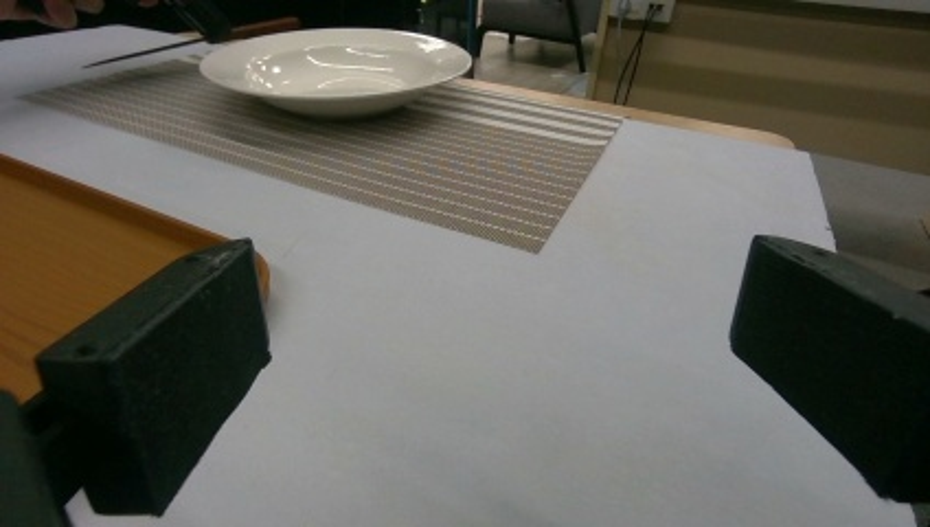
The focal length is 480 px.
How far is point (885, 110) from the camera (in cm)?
116.9
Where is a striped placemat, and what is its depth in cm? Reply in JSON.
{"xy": [472, 161], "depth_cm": 31.6}
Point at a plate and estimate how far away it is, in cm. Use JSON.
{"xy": [341, 71], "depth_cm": 44.1}
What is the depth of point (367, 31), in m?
0.463
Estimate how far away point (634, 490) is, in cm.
13.9
